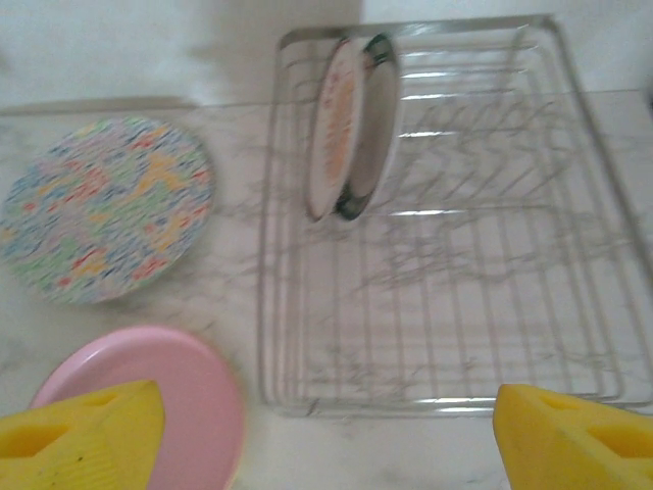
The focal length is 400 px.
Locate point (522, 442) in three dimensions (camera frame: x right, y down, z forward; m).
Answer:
(0.040, 0.040, 0.081)

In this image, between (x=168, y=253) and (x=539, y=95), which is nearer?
(x=168, y=253)

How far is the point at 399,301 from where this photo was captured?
1.405 feet

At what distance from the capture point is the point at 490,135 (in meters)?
0.507

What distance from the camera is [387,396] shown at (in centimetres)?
39.0

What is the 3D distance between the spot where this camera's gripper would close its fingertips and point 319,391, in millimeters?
321

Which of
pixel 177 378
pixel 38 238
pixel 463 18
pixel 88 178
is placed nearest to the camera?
pixel 177 378

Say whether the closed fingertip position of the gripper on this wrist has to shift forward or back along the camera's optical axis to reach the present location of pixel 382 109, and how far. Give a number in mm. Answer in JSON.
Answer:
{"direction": "forward", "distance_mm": 246}

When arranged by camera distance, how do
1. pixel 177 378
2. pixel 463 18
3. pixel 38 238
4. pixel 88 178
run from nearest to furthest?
pixel 177 378
pixel 463 18
pixel 38 238
pixel 88 178

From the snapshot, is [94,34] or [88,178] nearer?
[94,34]

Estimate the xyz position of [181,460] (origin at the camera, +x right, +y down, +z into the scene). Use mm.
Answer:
(-133, 195, 365)

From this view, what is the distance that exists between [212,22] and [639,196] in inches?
20.60

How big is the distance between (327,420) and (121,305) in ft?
0.842

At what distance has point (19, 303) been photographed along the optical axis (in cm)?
45.3

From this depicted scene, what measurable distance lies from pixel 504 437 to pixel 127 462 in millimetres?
81

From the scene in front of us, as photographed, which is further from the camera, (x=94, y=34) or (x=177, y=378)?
(x=94, y=34)

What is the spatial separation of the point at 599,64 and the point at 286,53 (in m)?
0.383

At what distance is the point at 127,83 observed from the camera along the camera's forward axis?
0.519 m

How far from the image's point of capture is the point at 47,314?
445mm

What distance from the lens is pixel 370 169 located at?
1.135ft

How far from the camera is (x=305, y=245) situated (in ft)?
1.514

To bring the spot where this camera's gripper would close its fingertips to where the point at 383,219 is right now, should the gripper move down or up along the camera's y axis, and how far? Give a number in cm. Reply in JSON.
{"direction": "up", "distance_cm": 6.9}

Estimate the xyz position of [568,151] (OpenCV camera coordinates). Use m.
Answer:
(0.298, -0.119, 0.489)

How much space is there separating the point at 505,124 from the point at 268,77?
309 millimetres

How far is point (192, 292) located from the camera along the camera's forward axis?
1.464ft

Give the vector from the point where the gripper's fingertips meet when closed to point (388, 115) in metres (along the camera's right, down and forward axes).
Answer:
(0.050, -0.145, 0.237)

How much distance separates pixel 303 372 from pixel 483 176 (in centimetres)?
31.1
